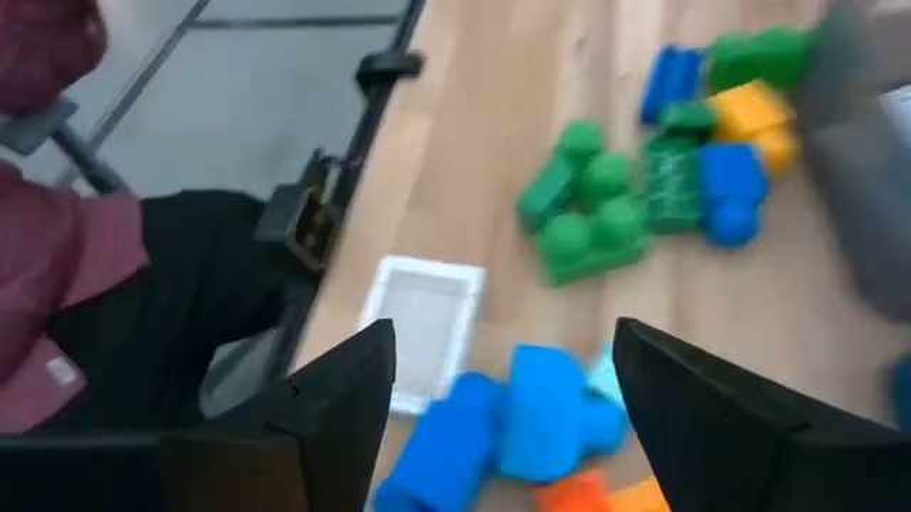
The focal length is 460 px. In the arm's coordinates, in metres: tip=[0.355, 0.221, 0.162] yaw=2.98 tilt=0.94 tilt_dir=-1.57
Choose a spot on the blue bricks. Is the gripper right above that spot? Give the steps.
Blue bricks: at (493, 428)
Where the gripper would land: (540, 440)
Offset right in the picture ~ -0.018 m
Offset up in the picture ~ 0.001 m
Picture right, in the arm's axes = (cos(yaw), sin(yaw)) = (cos(2.98), sin(2.98)) = (-0.987, 0.161)
Picture up, in the arm's axes = (-sin(yaw), cos(yaw)) = (-0.161, -0.987)
Move = offset right * picture right + offset up * picture up = -0.018 * (-0.987, 0.161) + 0.001 * (-0.161, -0.987) = (0.018, -0.004) m
Goal = tip + move = (0.355, 0.221) + (0.018, -0.004) = (0.373, 0.217) m
Distance to move = sqrt(0.018**2 + (-0.004)**2) = 0.018 m
Lined up (within 0.02 m)? 0.018 < 0.02, so yes
